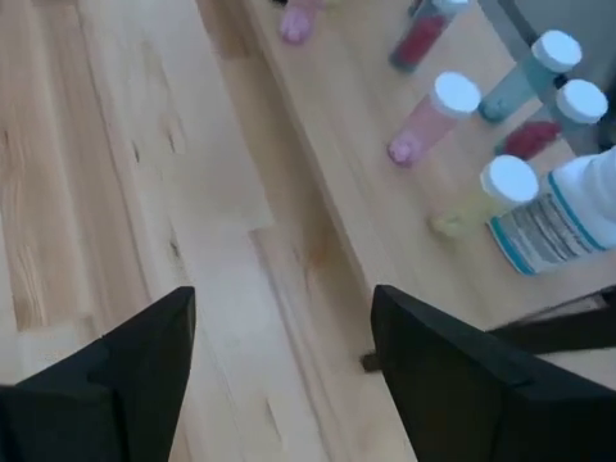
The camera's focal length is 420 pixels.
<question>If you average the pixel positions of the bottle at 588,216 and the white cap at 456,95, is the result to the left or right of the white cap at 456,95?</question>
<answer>Right.</answer>
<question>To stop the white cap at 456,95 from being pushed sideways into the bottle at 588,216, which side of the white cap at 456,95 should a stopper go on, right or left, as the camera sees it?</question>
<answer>Right.</answer>
